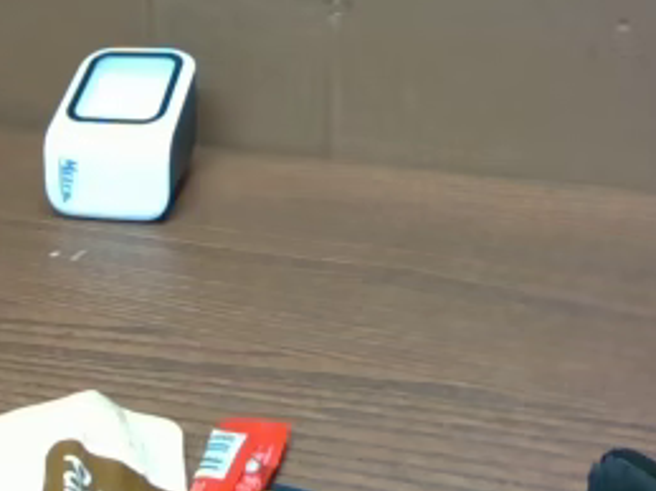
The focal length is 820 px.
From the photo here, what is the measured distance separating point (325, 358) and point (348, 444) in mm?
62

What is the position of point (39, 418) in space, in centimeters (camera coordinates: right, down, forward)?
(-11.5, 7.0, 32.0)

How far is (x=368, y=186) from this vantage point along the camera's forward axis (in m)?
0.611

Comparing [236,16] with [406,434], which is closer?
[406,434]

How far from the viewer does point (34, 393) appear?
39.0 centimetres

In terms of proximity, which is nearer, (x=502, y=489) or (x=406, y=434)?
(x=502, y=489)

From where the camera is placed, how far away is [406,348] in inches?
17.15

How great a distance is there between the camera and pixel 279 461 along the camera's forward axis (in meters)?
0.348

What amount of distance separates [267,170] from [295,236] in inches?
4.40

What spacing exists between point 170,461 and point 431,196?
318 mm

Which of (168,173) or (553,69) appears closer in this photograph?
(168,173)

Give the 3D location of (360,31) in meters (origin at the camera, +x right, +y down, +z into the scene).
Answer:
(0.023, -0.157, 0.603)

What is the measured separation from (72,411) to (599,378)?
24.9cm

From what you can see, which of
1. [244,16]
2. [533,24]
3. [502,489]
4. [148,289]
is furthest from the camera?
[244,16]

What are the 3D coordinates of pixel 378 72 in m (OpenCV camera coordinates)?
(0.036, -0.129, 0.614)

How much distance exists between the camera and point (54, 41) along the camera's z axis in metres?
0.670

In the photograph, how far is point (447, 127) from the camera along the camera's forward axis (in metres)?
0.622

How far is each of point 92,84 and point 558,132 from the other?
331mm

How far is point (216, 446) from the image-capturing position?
35.4cm

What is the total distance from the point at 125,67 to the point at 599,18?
12.71 inches

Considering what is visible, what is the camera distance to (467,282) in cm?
49.6

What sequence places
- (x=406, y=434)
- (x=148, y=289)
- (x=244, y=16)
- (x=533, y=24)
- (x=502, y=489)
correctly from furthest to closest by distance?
(x=244, y=16) → (x=533, y=24) → (x=148, y=289) → (x=406, y=434) → (x=502, y=489)

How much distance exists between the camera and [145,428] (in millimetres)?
345
